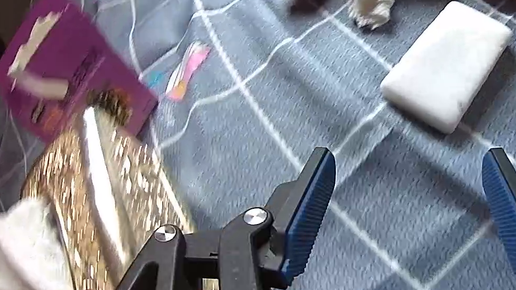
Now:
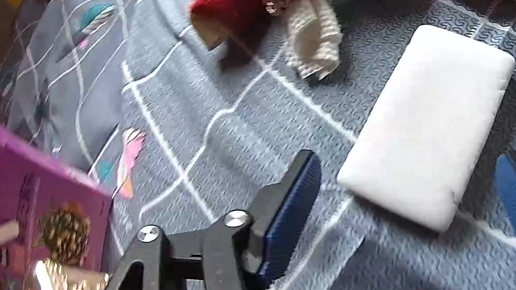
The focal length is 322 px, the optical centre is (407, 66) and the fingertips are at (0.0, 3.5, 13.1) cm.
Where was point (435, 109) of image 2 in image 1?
[454, 51]
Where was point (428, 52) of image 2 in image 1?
[452, 19]
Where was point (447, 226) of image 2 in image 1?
[452, 130]
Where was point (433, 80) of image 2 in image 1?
[453, 36]
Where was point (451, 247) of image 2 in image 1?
[453, 146]
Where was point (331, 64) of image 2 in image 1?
[382, 19]
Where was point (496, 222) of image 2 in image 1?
[487, 135]
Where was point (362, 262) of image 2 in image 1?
[386, 148]
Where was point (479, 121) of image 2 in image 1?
[482, 66]
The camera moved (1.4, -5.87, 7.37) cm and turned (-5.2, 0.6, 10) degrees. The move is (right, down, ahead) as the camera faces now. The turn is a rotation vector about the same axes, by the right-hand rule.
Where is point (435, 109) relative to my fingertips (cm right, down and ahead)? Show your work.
In image 1: (454, 51)
Lens distortion: small
With the camera's turn undone = (454, 51) rotated by (5.2, -0.6, -10) degrees = (445, 14)
Disparity in y = 14 - 109 = -95 px
Pixels from centre = 14 - 66 = -52 px
Depth = (focal length * move down - pixels from centre * move ahead) / disparity = (322 * (-5.87) - (-52) * 7.37) / (-95) = (-1890.14 - (-383.24)) / (-95) = -1506.9 / (-95) = 15.9 cm
Right of the camera = (x - centre x) * depth / focal length = (435 - 407) * 15.9 / 322 = 1.4 cm
Down from the camera = (y - centre y) * depth / focal length = (109 - 66) * 15.9 / 322 = 2.1 cm
From the fingertips = (right, down, depth) - fingertips = (1.4, 2.1, 15.9) - (0.0, 3.5, 13.1) = (1.4, -1.4, 2.8) cm
Between the fingers? no
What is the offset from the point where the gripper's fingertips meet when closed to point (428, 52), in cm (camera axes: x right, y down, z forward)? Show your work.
In image 1: (452, 19)
Lens distortion: small
With the camera's turn undone = (452, 19) rotated by (5.2, -0.6, -10) degrees = (438, -18)
Disparity in y = -18 - 52 = -70 px
Pixels from centre = -18 - 66 = -84 px
Depth = (focal length * move down - pixels from centre * move ahead) / disparity = (322 * (-5.87) - (-84) * 7.37) / (-70) = (-1890.14 - (-619.08)) / (-70) = -1271.06 / (-70) = 18.2 cm
Right of the camera = (x - centre x) * depth / focal length = (428 - 407) * 18.2 / 322 = 1.2 cm
Down from the camera = (y - centre y) * depth / focal length = (52 - 66) * 18.2 / 322 = -0.8 cm
From the fingertips = (right, down, depth) - fingertips = (1.2, -0.8, 18.2) - (0.0, 3.5, 13.1) = (1.2, -4.3, 5.1) cm
Between the fingers? no
